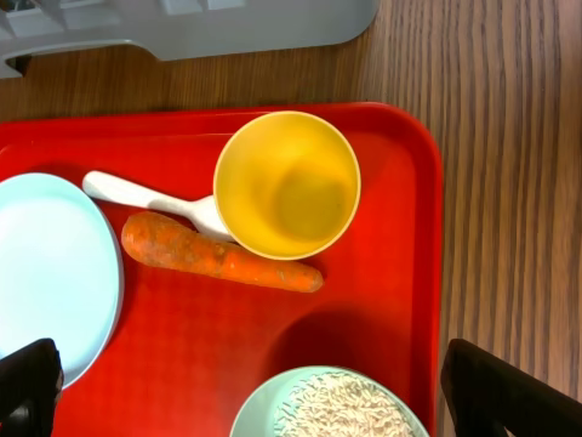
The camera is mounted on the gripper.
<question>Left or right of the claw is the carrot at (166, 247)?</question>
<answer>Left</answer>
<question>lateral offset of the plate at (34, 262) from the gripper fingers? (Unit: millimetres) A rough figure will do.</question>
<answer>Left by 193 mm</answer>
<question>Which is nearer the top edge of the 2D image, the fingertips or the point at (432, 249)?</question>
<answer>The point at (432, 249)</answer>
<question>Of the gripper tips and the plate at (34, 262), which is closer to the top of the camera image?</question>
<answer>The plate at (34, 262)</answer>
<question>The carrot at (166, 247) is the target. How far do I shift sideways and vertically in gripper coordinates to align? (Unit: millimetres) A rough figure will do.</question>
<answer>Left by 60 mm, down by 63 mm</answer>
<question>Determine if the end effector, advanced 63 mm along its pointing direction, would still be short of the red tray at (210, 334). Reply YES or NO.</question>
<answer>YES</answer>
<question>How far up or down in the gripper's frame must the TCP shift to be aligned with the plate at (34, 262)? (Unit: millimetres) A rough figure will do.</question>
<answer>Down by 112 mm</answer>
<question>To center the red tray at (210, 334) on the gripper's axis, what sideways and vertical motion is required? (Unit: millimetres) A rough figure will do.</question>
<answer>Left by 33 mm, down by 134 mm</answer>
